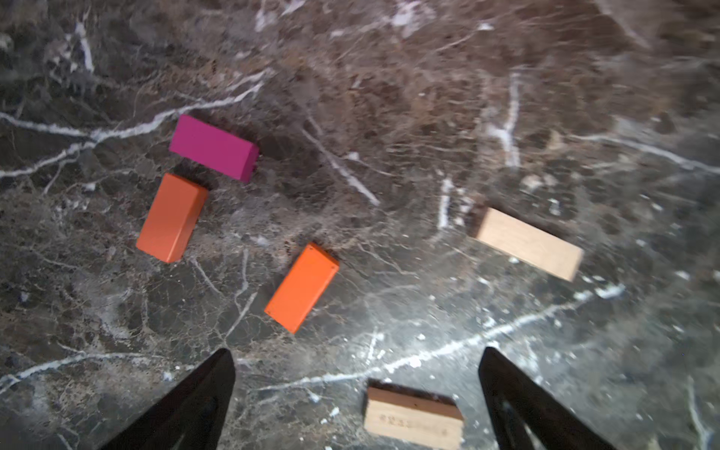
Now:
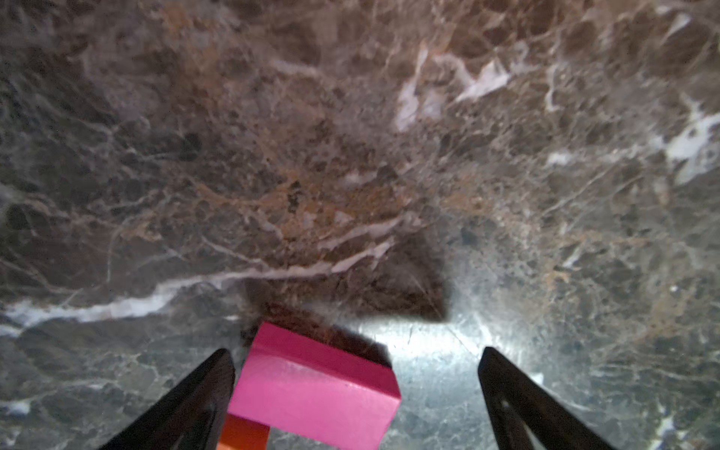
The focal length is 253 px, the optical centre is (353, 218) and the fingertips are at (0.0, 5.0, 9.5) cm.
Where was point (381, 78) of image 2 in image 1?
[248, 10]
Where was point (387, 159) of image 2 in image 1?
[254, 44]
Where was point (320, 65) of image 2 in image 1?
[222, 9]
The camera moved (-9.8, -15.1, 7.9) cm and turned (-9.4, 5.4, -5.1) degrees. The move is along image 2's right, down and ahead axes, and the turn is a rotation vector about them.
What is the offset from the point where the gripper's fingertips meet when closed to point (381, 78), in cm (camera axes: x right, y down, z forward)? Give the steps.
In image 1: (248, 10)
Lens distortion: small, but non-square pixels can throw off triangulation
Estimated depth ≈ 9.0 cm
Right of the camera ≈ 1.0 cm
Down from the camera ≈ -4.7 cm
Offset = (right, down, depth) − fingertips = (1.0, -4.7, 9.0) − (0.0, 5.0, 9.5) = (1.0, -9.7, -0.5) cm
Between the fingers? no
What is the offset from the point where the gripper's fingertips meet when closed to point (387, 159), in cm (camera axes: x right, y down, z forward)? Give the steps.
In image 1: (254, 44)
Lens distortion: small, but non-square pixels can throw off triangulation
Estimated depth ≈ 9.5 cm
Right of the camera = (x − centre x) × depth ÷ focal length = (387 − 353) × 9.5 ÷ 253 = 1.3 cm
Down from the camera = (y − centre y) × depth ÷ focal length = (159 − 218) × 9.5 ÷ 253 = -2.2 cm
Offset = (right, down, depth) − fingertips = (1.3, -2.2, 9.5) − (0.0, 5.0, 9.5) = (1.3, -7.2, 0.0) cm
Between the fingers? no
